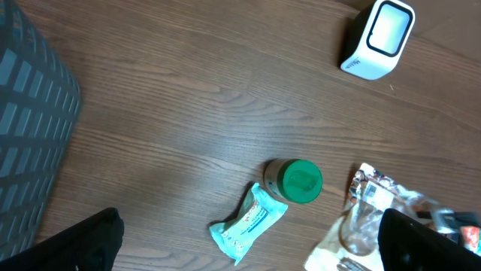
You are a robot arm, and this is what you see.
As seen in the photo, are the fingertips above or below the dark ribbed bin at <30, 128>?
below
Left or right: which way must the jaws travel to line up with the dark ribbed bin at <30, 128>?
left
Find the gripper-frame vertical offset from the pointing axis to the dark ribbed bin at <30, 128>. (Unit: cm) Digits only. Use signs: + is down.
2.8
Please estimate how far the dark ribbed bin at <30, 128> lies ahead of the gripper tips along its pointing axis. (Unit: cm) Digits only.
15.1
